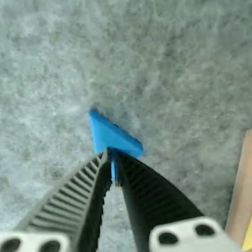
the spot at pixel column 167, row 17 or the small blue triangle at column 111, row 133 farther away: the small blue triangle at column 111, row 133
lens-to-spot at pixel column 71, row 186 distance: 10 cm
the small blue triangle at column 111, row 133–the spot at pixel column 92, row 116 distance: 1 cm
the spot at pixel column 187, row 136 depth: 12 cm
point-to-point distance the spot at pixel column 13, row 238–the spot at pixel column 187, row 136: 8 cm
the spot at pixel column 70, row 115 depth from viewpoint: 11 cm
